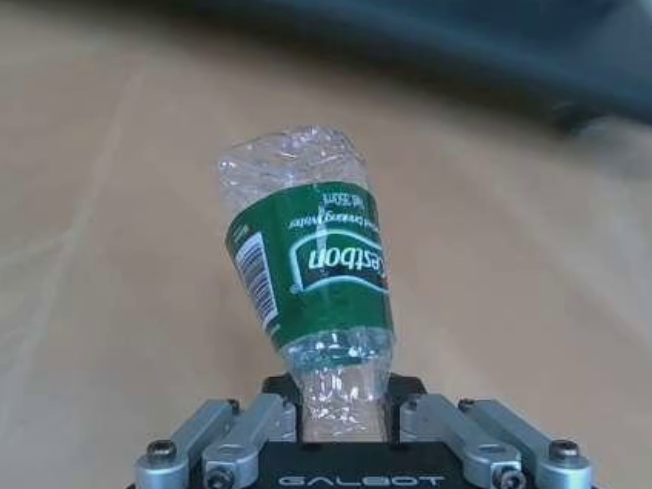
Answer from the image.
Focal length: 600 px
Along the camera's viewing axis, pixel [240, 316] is 12 inches out.
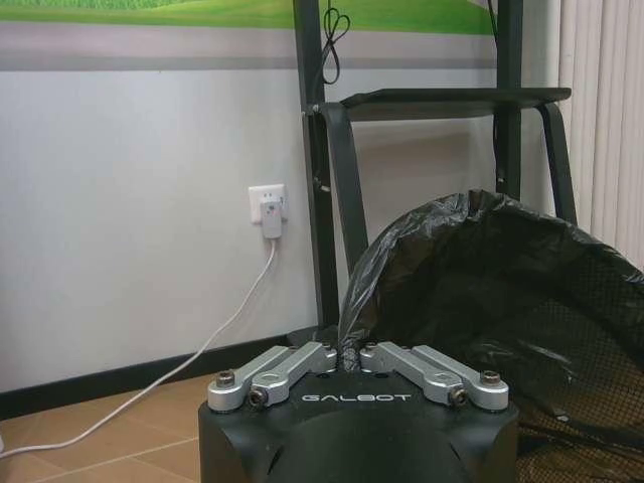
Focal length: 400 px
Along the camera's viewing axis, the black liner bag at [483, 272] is 10 inches out.
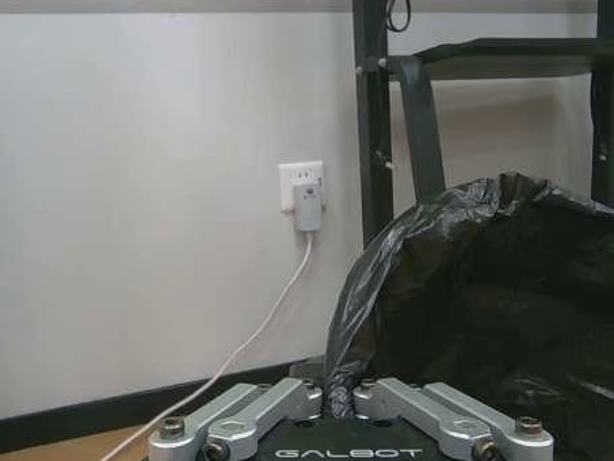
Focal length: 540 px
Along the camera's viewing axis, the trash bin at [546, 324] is 11 inches out.
